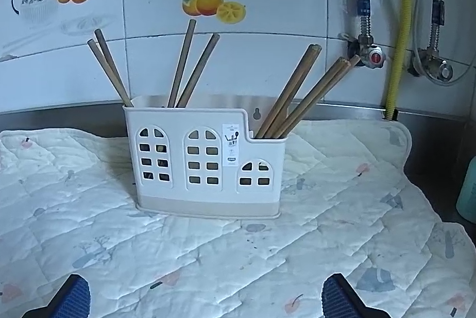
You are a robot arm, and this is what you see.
the utensil holder seen at column 197, row 160, width
I need it in centimeters.
=> 18.7 cm
Depth comparison between the pale chopstick seen at column 280, row 107 and the utensil holder seen at column 197, row 160: which is farther?
=> the utensil holder
How far does the utensil holder seen at column 197, row 160 sit from the pale chopstick seen at column 280, row 107 in centimeters?
=> 11.6 cm
